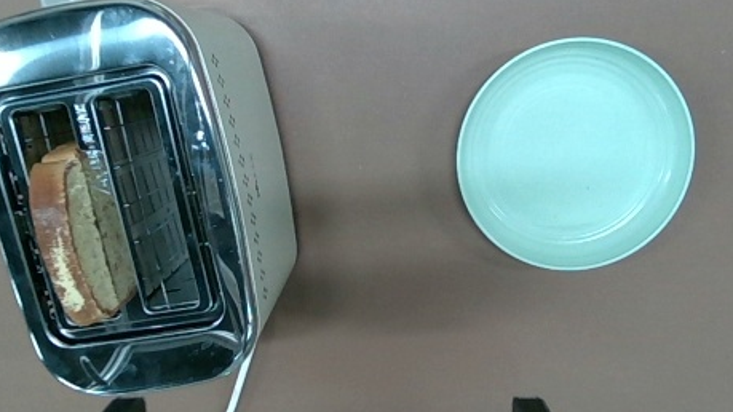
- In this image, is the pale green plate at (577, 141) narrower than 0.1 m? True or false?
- False
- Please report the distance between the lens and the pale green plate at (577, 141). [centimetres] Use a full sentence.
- From where the picture was taken, the pale green plate at (577, 141) is about 53.3 cm away.
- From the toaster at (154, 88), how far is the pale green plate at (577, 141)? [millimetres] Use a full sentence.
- The toaster at (154, 88) and the pale green plate at (577, 141) sit about 351 mm from each other.
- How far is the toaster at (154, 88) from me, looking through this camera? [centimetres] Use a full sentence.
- Looking through the camera, the toaster at (154, 88) is about 36.0 cm away.
